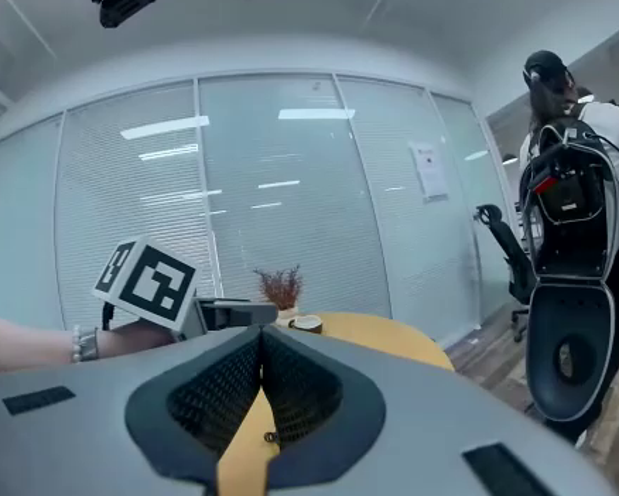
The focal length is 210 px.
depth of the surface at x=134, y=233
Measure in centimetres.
approximately 95cm

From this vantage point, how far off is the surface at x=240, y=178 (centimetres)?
approximately 115cm

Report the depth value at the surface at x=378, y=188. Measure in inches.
approximately 57in

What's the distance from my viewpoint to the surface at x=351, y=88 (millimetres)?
approximately 1435mm

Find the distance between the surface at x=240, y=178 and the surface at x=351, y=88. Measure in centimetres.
approximately 117cm

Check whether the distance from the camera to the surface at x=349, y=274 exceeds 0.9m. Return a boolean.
true

